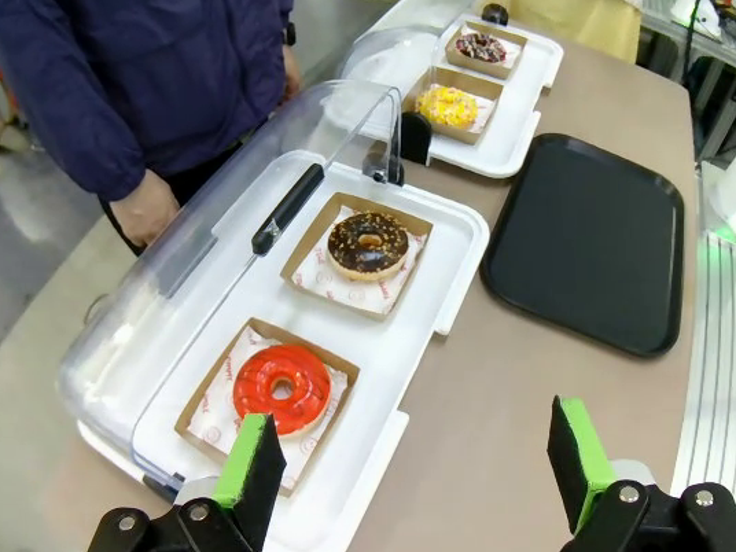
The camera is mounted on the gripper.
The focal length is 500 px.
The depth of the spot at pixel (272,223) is 36.3 centimetres.
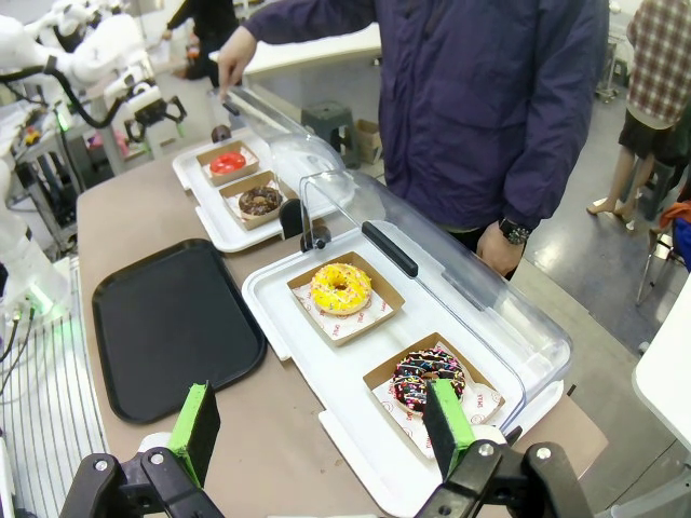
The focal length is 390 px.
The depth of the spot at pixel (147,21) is 207.6 centimetres.
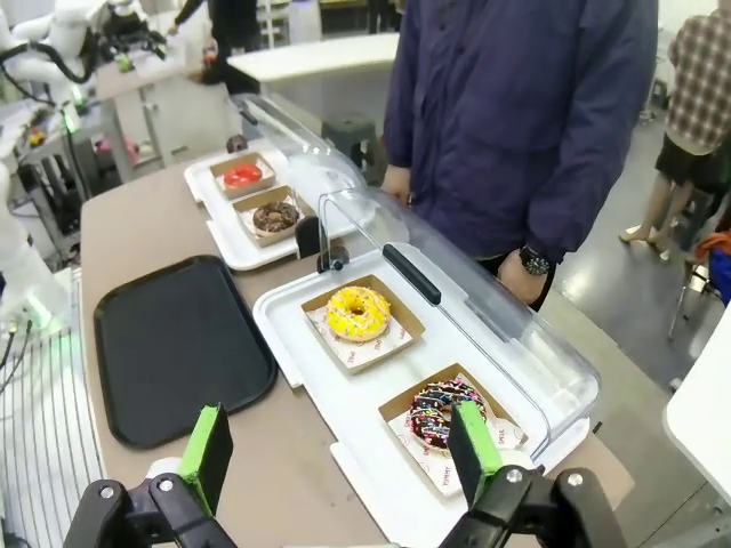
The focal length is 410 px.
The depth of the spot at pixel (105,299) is 65.9 centimetres.
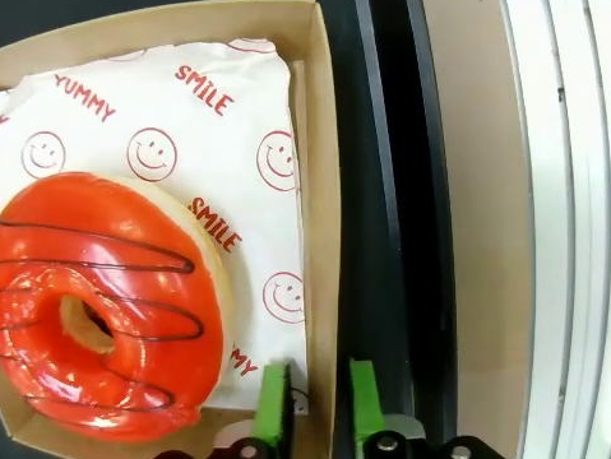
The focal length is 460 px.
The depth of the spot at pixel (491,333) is 14.7 centimetres.
